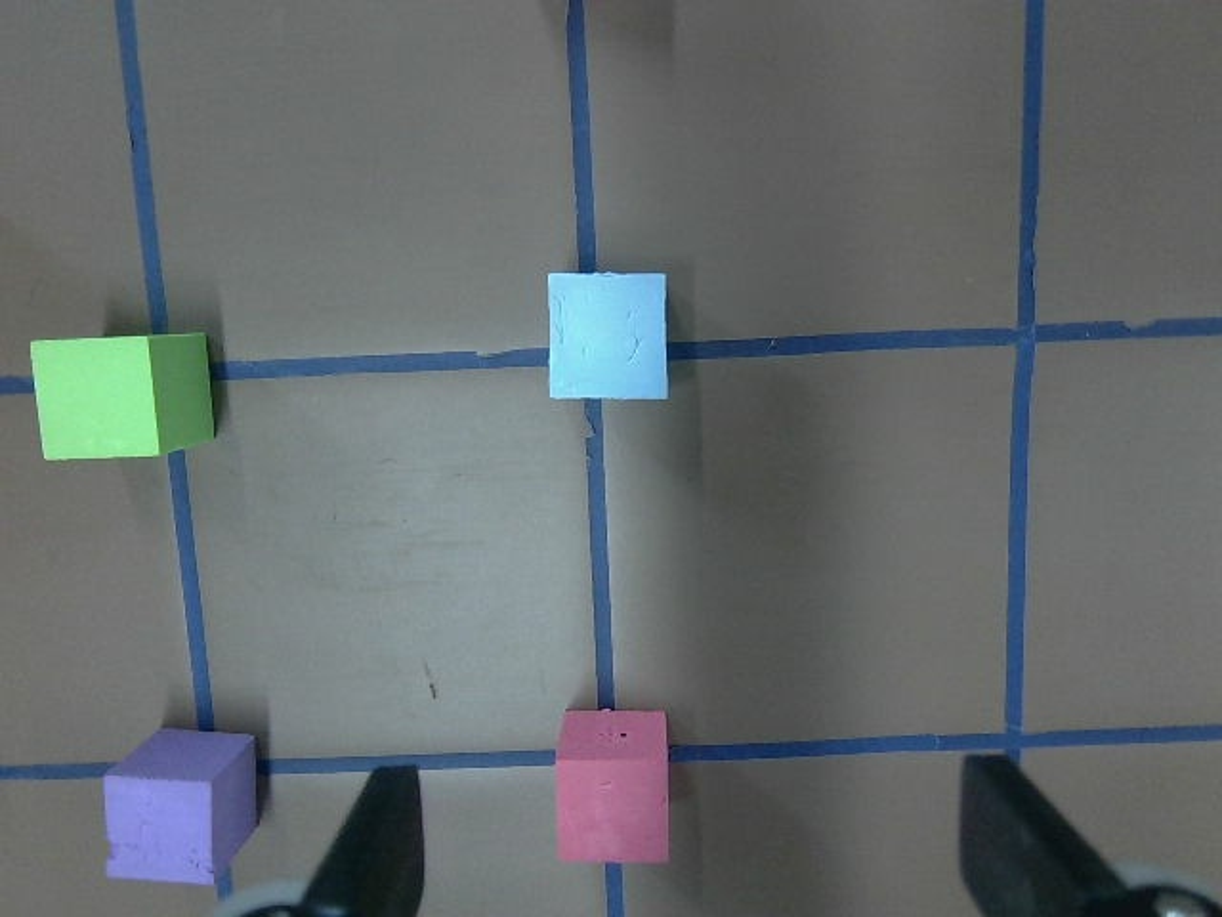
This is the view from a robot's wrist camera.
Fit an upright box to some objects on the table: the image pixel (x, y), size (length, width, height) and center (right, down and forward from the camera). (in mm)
1. green cube: [119, 396]; [67, 60, 61]; [-257, -35, 478] mm
2. pink cube: [611, 767]; [70, 61, 50]; [1, 185, 509] mm
3. purple cube: [182, 805]; [67, 67, 56]; [-245, 198, 516] mm

